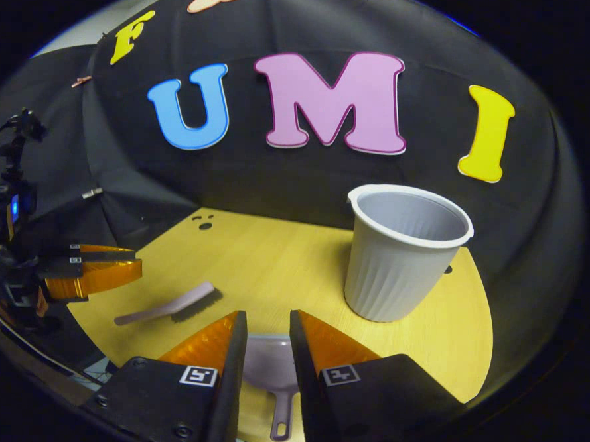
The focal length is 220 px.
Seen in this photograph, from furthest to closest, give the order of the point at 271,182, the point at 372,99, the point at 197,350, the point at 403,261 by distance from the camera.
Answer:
the point at 271,182 → the point at 372,99 → the point at 403,261 → the point at 197,350

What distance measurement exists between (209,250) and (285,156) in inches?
16.03

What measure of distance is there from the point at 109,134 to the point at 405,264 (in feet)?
3.666

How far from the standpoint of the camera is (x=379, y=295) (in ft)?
1.087

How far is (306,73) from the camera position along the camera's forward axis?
402 mm

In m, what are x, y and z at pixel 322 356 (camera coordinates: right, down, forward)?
(0.017, 0.076, 0.085)

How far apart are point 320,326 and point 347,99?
51.9cm

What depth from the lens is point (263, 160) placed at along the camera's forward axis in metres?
0.615

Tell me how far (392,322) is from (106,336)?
0.668 meters

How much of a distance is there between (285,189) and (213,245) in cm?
31.5

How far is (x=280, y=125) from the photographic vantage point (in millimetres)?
521

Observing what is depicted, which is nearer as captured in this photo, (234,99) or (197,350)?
(197,350)

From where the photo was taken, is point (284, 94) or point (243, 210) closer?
point (284, 94)

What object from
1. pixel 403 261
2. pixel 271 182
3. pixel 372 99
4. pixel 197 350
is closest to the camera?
pixel 197 350

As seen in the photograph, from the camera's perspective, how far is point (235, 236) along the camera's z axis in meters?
0.704

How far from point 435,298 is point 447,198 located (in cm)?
30.7

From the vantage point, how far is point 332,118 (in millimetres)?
467

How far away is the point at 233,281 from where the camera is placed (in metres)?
0.511

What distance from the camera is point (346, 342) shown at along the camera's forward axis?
0.322 ft

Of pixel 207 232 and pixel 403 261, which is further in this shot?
pixel 207 232

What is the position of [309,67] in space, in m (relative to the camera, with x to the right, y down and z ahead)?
(0.052, -0.421, 0.389)

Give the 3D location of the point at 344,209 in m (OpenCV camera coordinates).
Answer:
(0.156, -0.042, 0.656)

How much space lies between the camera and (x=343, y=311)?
0.420 meters
